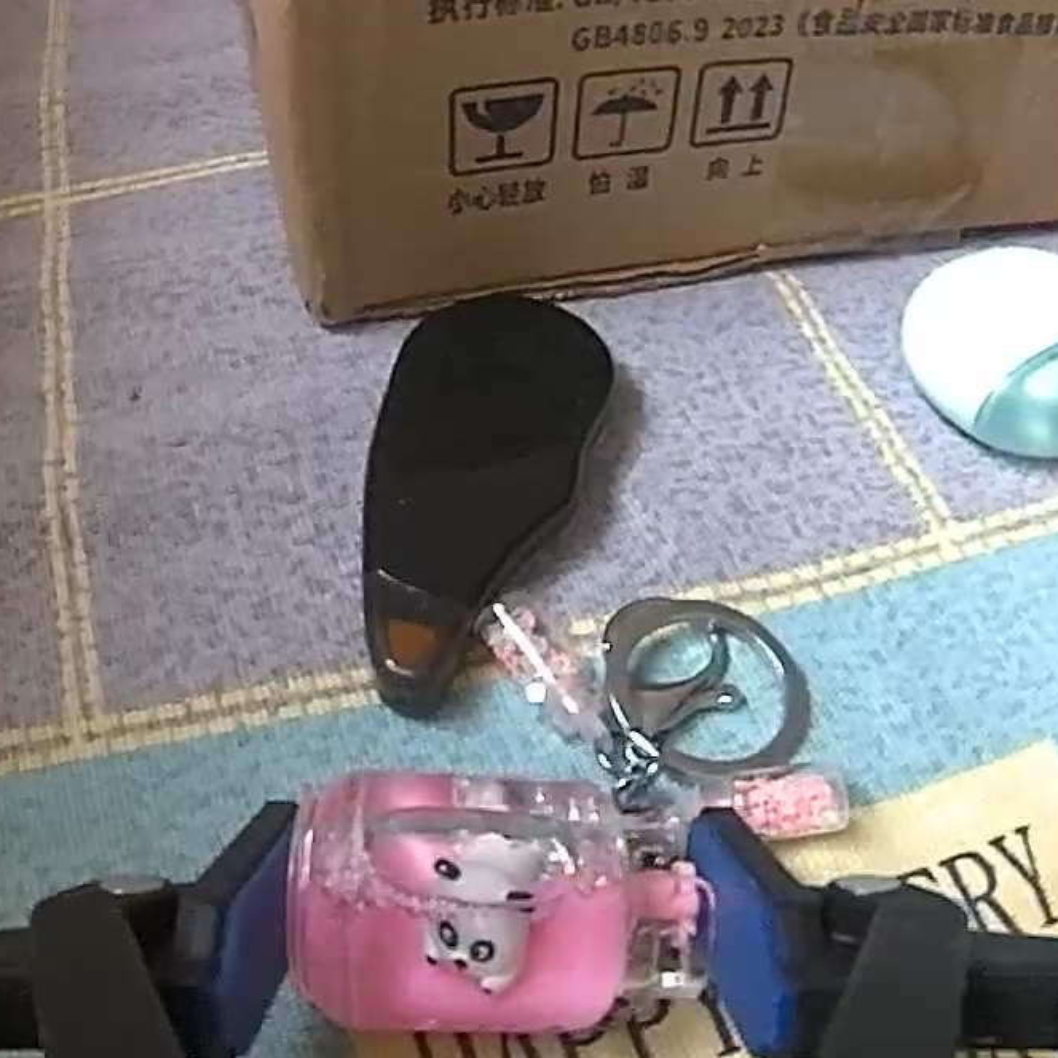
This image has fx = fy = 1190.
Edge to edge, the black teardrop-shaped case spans 3.2 centimetres.
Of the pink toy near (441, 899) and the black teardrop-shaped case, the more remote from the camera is the black teardrop-shaped case.
